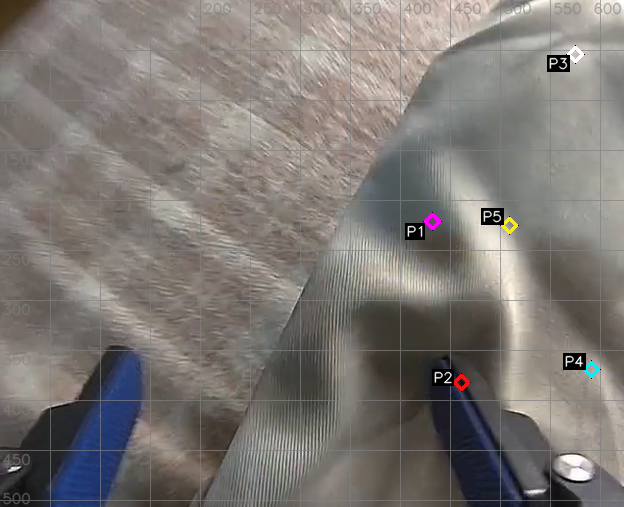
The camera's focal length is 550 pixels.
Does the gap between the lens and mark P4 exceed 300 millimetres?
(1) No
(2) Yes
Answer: (1) No
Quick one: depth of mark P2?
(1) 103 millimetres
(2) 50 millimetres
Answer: (1) 103 millimetres
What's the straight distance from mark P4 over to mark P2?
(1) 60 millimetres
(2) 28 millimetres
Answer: (1) 60 millimetres
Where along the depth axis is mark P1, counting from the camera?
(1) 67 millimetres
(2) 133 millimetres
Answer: (2) 133 millimetres
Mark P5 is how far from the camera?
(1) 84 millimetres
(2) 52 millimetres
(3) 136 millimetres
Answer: (3) 136 millimetres
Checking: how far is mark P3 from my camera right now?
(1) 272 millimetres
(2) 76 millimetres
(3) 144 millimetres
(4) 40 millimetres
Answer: (3) 144 millimetres
